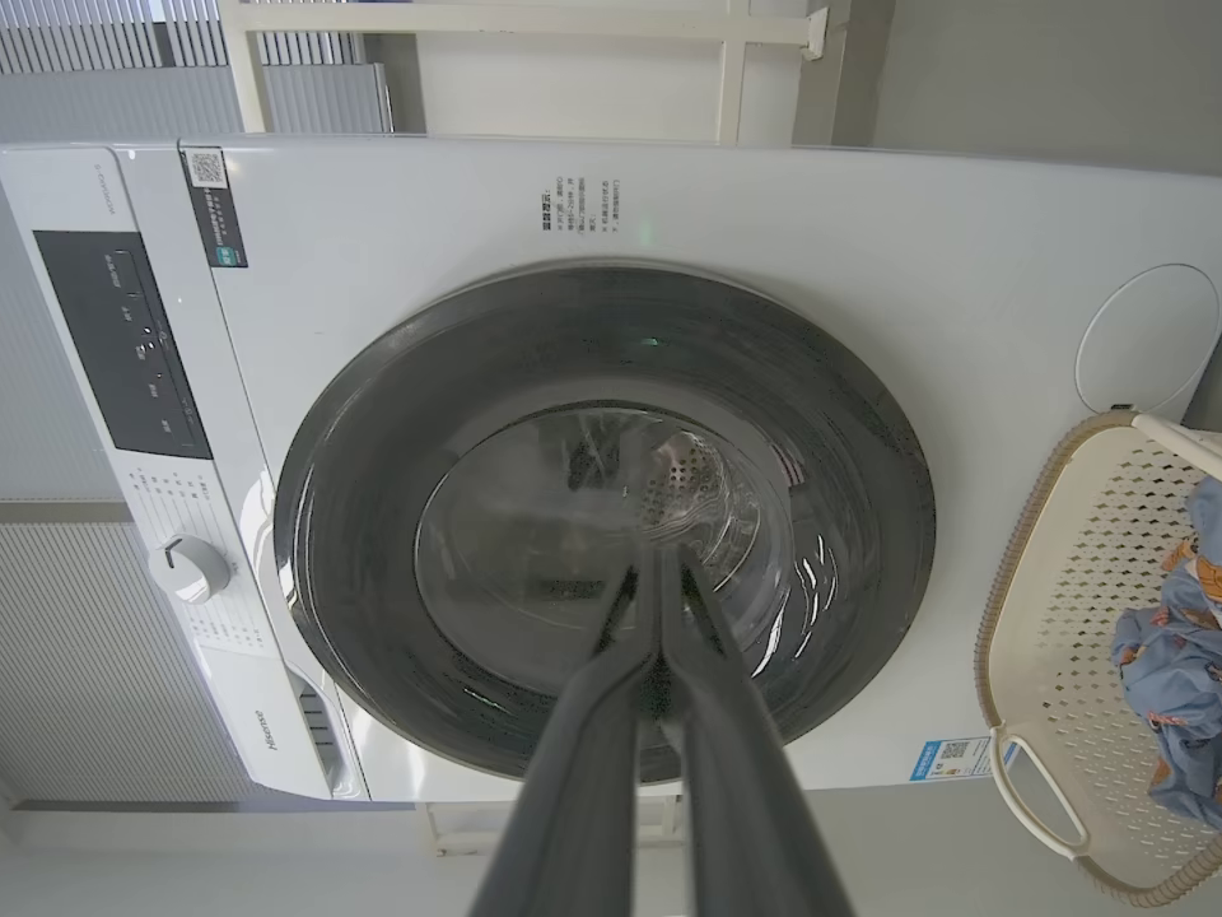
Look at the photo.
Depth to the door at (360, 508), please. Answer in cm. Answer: ~43.2 centimeters
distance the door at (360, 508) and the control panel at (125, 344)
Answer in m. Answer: ~0.176 meters
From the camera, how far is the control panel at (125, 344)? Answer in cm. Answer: ~38.9 centimeters
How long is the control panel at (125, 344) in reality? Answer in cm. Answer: ~14.6 centimeters
